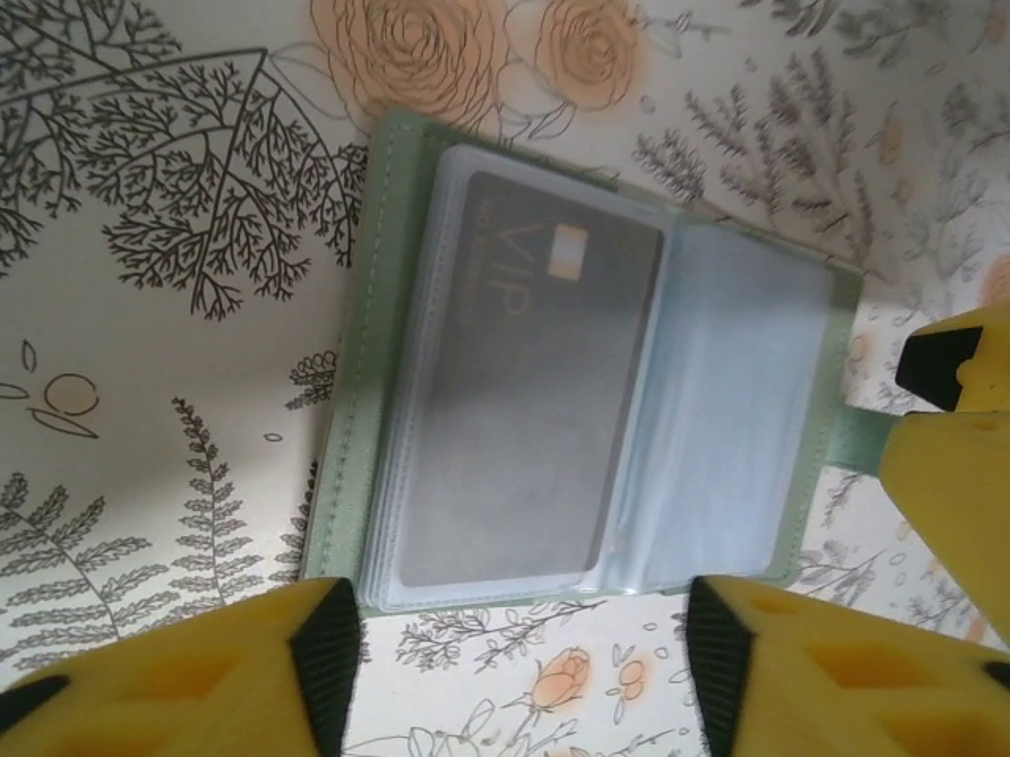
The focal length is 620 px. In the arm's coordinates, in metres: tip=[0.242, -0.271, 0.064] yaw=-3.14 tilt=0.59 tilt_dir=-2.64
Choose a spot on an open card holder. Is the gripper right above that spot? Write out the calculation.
Open card holder: pixel (600, 428)
Spot straight below the gripper: (423, 518)
Error right in the picture ≈ 0.046 m
Error up in the picture ≈ 0.013 m
Picture right, in the arm's axes = (cos(yaw), sin(yaw)) = (cos(-3.14), sin(-3.14)) = (-1.000, -0.002)
Picture up, in the arm's axes = (-sin(yaw), cos(yaw)) = (0.002, -1.000)
Move = error right × picture right + error up × picture up = 0.046 × (-1.000, -0.002) + 0.013 × (0.002, -1.000) = (-0.046, -0.013) m
Target = tip + move = (0.242, -0.271) + (-0.046, -0.013) = (0.196, -0.284) m
Distance to move = √((-0.046)² + (-0.013)²) = 0.048 m
Lined up (within 0.02 m)? 0.048 ≥ 0.02, so no
